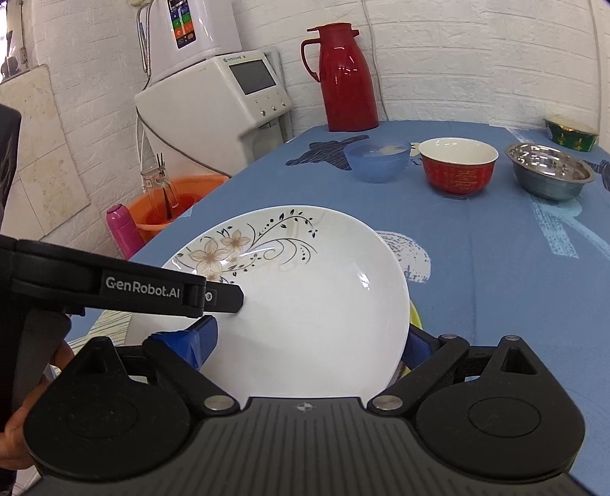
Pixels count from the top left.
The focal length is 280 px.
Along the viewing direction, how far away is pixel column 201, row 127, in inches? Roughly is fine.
I'd say 29 in.
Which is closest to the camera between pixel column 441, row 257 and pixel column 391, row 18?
Pixel column 441, row 257 is closer to the camera.
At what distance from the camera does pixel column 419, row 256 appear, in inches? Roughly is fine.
I'd say 10 in.
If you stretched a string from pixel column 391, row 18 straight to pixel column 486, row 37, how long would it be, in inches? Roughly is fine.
Roughly 10 in.
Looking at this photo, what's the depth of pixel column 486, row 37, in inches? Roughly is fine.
19 in, roughly.
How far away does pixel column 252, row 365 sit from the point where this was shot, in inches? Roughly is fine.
About 6 in.
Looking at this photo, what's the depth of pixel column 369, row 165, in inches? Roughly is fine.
Estimated at 15 in.
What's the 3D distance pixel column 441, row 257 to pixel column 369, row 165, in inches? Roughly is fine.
roughly 7 in
